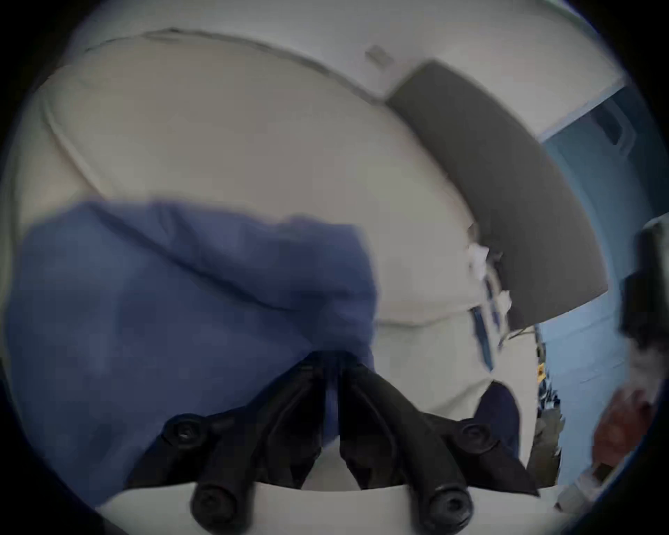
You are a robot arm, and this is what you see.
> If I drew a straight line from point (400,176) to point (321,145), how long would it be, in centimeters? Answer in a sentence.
The distance is about 19.2 cm.
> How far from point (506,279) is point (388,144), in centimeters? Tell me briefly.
Somewhere around 64.9 cm.
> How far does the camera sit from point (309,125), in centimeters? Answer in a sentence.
Point (309,125) sits about 24.6 cm away.
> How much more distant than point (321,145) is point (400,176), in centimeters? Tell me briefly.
Looks like 12.0 cm.
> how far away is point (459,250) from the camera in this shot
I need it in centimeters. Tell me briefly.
About 40.4 cm.
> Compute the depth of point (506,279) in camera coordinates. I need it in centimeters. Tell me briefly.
57.0 cm or so.
